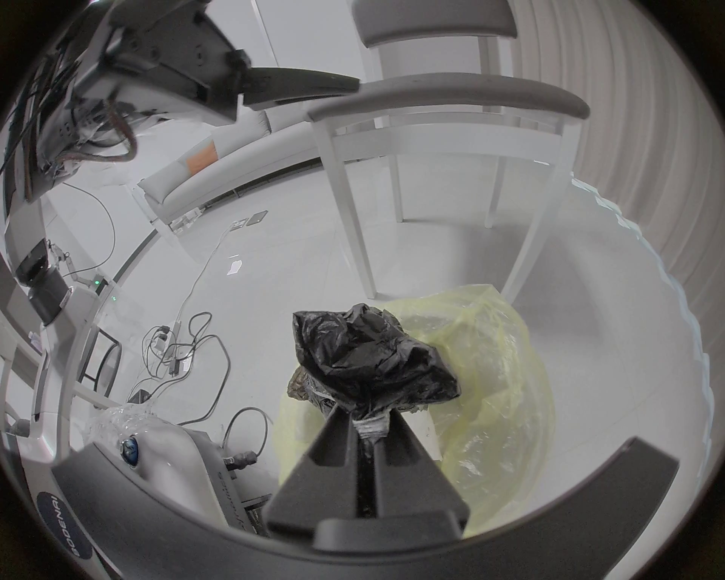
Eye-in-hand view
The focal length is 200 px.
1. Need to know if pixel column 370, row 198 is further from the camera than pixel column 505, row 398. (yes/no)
yes
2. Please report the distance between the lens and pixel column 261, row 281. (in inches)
27.3 inches
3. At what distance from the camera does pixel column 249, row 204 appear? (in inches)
55.2 inches
